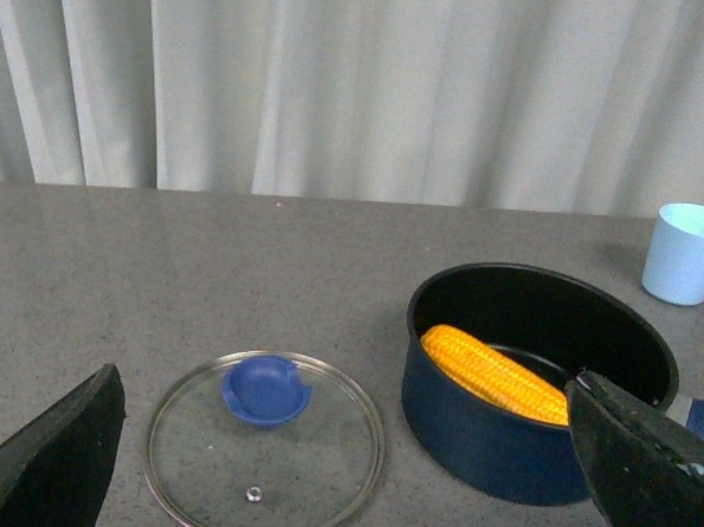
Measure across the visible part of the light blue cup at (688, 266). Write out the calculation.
Physical span ≈ 10.5 cm
Opposite edges: (679, 304), (703, 206)
Span in the image = √((703 - 679)² + (304 - 206)²) = 101 px
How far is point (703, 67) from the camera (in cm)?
62.0
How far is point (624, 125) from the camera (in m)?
0.677
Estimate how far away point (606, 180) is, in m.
0.720
